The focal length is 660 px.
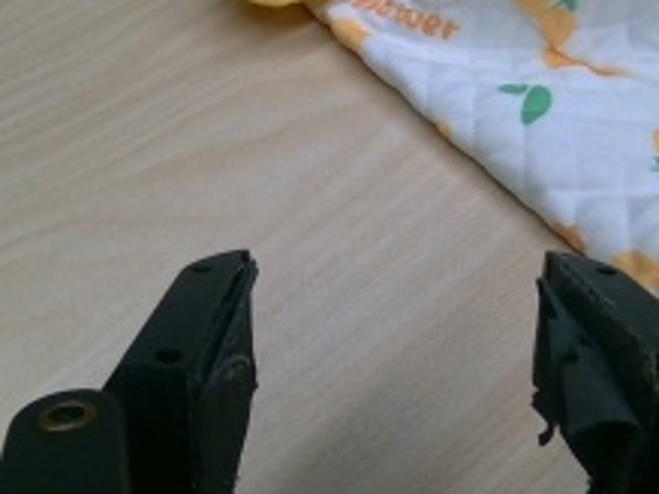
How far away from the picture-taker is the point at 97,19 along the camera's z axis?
19.7cm

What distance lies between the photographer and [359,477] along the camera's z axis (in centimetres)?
12.5

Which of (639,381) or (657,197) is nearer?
(639,381)

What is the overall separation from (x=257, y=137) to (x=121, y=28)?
6.0cm

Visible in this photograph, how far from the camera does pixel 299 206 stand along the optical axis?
6.29 inches

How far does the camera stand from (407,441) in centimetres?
12.9

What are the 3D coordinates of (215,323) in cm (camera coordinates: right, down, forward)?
(-1.4, 0.9, 8.0)

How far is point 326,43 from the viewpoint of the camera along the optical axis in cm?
18.9

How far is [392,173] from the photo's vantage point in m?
0.164

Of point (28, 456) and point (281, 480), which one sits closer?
point (28, 456)

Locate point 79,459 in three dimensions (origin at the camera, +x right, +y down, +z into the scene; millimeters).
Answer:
(-23, 20, 60)

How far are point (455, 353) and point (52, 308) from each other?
0.294 ft

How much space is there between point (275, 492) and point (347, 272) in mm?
51

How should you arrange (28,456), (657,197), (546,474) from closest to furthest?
1. (28,456)
2. (546,474)
3. (657,197)

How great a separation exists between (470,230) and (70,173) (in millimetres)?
100

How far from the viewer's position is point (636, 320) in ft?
0.255

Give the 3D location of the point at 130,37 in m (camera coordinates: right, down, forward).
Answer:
(-0.057, -0.060, 0.192)

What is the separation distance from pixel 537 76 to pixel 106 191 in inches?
4.46

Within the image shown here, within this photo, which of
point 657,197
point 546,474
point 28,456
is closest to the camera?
point 28,456

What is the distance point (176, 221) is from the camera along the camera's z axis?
15.8cm

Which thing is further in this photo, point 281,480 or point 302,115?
point 302,115

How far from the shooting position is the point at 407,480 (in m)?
0.124

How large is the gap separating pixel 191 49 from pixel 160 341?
13.4cm
